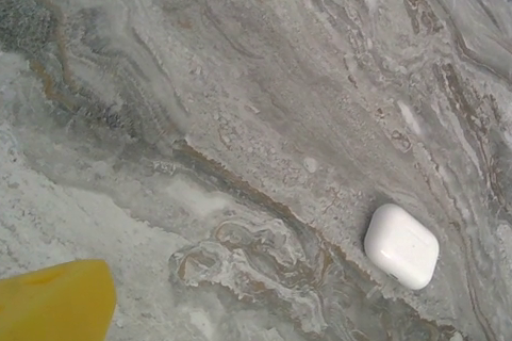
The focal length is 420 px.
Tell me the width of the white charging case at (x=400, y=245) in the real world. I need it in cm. 4.2 centimeters
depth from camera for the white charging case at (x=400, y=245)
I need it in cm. 28.1 centimeters
